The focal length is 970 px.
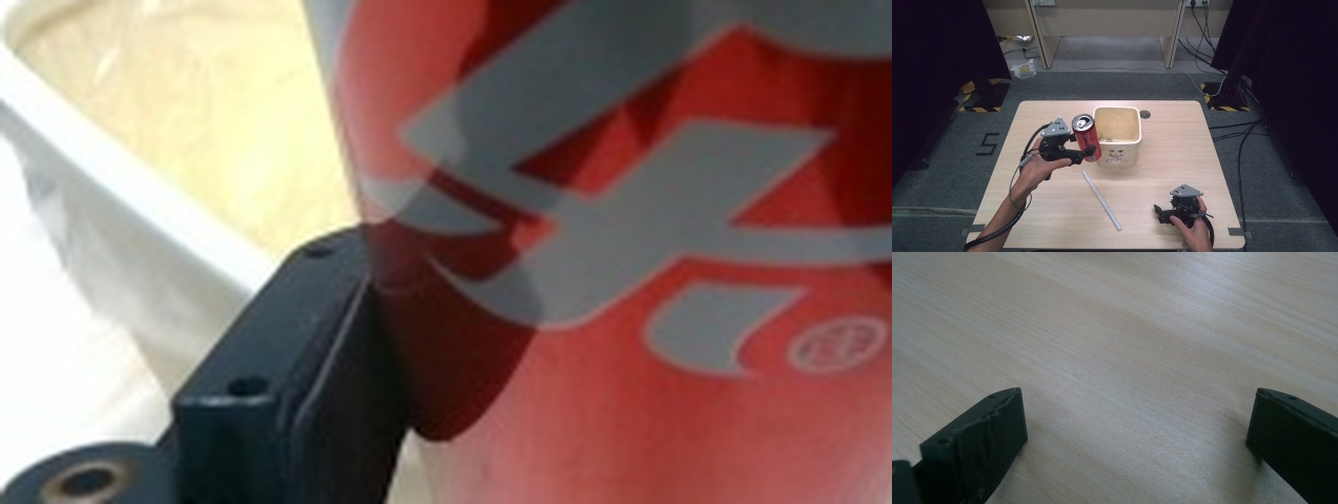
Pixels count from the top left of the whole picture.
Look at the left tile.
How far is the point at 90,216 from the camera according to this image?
21.0cm

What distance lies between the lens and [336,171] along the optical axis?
34.3 cm

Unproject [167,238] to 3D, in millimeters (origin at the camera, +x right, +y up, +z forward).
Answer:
(-50, 3, 189)

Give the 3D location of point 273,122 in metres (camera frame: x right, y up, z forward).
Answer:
(-0.052, 0.041, 0.314)

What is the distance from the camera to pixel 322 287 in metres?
0.091

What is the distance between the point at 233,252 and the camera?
0.183m

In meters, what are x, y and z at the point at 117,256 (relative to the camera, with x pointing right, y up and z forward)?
(-0.067, -0.001, 0.215)

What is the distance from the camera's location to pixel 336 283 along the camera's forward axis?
0.298ft

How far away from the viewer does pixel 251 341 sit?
8.2cm

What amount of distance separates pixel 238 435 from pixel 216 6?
0.231 meters

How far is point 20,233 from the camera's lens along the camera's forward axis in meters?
0.399

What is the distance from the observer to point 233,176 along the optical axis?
314mm

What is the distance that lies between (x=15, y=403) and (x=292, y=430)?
1.003 ft

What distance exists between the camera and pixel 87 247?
22.4 cm
